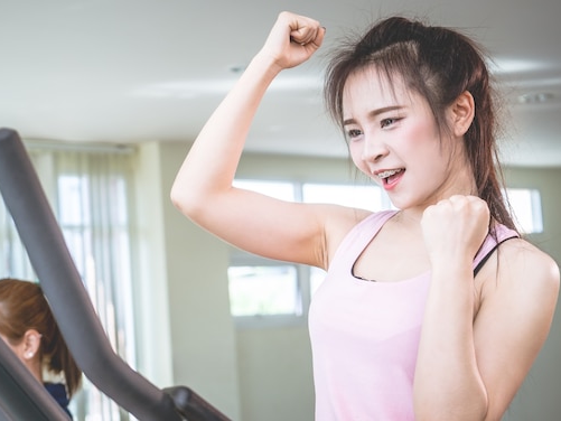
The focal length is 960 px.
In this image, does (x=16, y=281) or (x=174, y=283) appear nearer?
(x=16, y=281)

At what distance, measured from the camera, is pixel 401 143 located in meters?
0.97

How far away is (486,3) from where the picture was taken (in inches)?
185

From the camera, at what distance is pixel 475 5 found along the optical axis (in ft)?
15.5

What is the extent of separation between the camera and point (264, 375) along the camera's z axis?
27.5 feet

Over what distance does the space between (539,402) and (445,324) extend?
382 inches

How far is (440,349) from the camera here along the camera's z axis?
858 millimetres

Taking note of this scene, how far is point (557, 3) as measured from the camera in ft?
15.5

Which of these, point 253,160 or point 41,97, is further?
point 253,160

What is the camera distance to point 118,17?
452cm

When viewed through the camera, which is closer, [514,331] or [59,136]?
[514,331]

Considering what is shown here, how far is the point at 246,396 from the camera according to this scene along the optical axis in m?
8.28

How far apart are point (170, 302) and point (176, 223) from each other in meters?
0.66

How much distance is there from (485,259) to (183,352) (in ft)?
23.0

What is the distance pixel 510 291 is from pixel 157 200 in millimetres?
7056

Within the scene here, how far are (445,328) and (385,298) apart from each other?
114 mm

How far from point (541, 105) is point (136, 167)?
3328mm

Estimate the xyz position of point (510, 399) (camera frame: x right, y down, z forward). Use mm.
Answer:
(217, 179, 914)

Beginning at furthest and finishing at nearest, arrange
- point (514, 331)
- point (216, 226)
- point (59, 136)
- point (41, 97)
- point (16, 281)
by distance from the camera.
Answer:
point (59, 136)
point (41, 97)
point (16, 281)
point (216, 226)
point (514, 331)

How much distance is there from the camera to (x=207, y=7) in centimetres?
445

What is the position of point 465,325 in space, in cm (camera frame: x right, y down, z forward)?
(17, 10, 87)

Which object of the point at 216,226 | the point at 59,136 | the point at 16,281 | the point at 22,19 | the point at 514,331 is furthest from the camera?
the point at 59,136

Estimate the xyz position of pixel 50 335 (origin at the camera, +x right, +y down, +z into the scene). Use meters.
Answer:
(-0.57, 0.31, 2.38)
